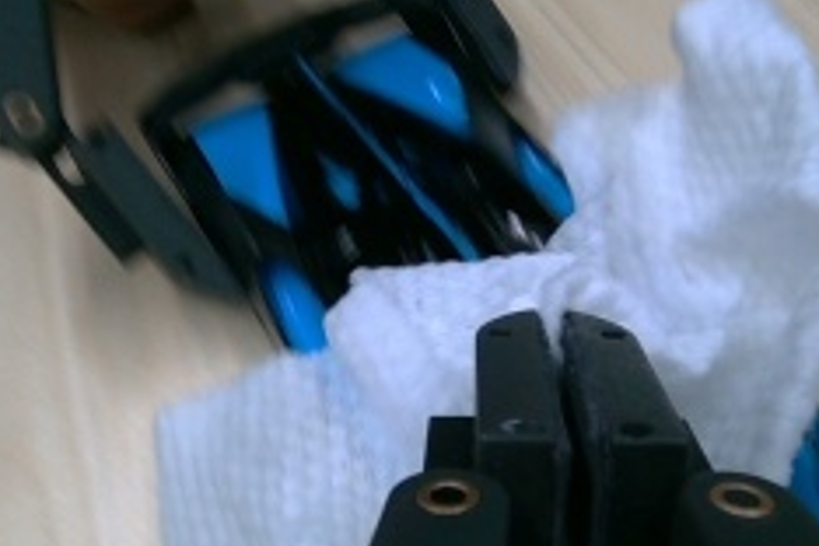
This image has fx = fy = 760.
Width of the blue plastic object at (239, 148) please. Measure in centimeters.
1.1 centimeters
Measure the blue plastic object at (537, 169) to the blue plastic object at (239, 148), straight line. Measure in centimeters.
5.9 centimeters
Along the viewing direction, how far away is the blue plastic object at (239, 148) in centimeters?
14.8 centimeters
